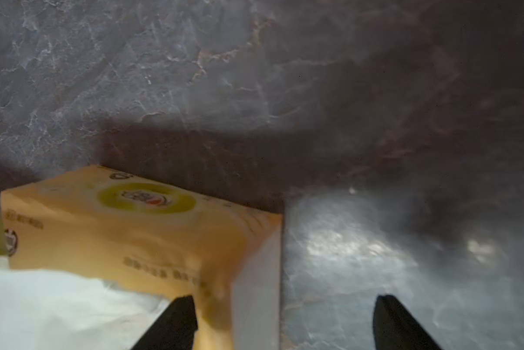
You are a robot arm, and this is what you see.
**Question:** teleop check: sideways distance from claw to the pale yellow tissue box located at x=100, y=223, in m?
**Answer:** 0.071 m left

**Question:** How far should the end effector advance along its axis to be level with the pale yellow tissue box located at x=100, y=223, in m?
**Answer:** about 0.027 m

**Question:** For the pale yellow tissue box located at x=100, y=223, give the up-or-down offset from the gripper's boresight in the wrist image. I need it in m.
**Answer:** 0.013 m up

